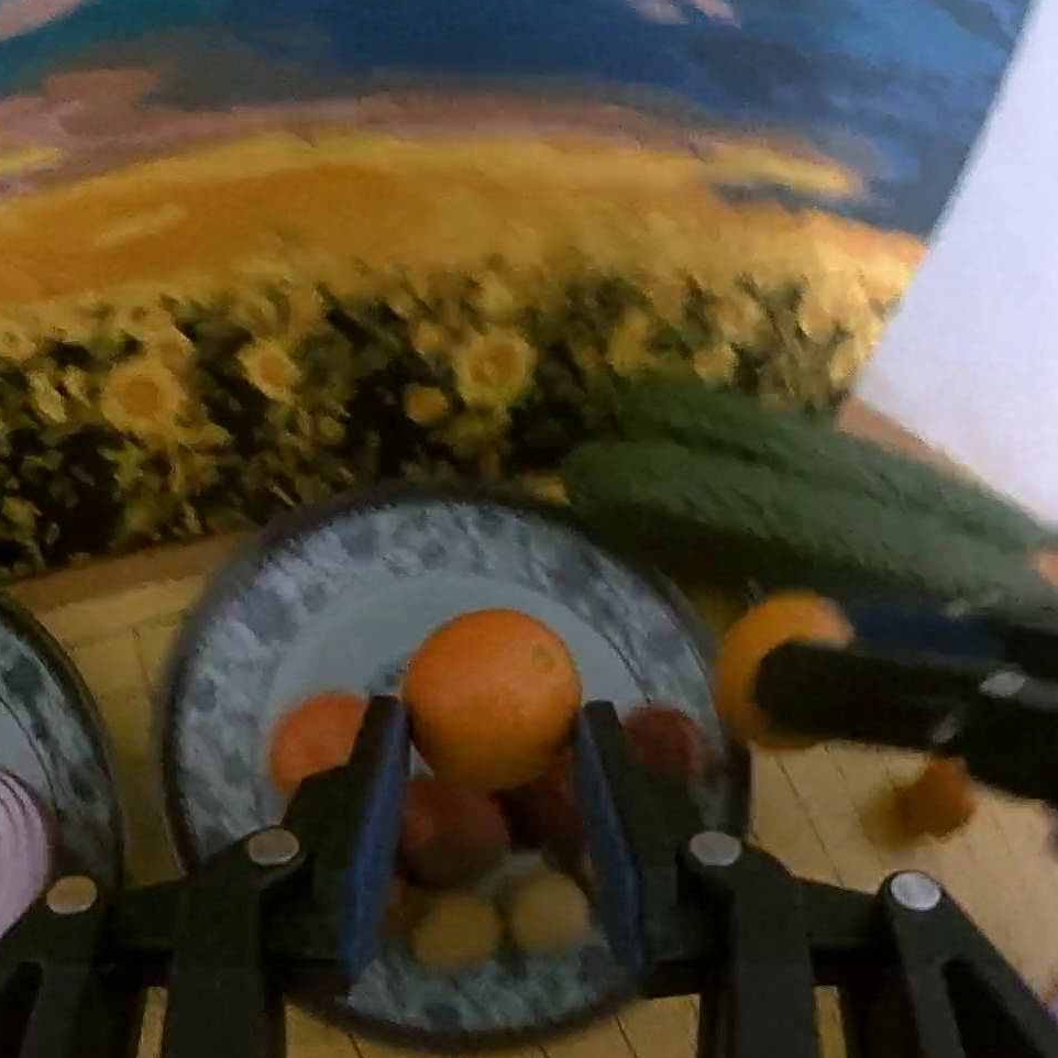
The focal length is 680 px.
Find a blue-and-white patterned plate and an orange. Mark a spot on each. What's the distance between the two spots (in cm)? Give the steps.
Blue-and-white patterned plate: at (344, 586), depth ~ 21.0 cm
Orange: at (491, 691), depth ~ 11.4 cm
Difference in the image plane ~ 4.7 cm
Depth difference = 21.0 - 11.4 = 9.6 cm
Total distance = sqrt(difference in the image plane**2 + depth difference**2) = sqrt(4.7**2 + 9.6**2) = 10.7 cm
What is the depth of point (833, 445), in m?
0.235
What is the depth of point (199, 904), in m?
0.064
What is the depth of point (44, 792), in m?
0.152
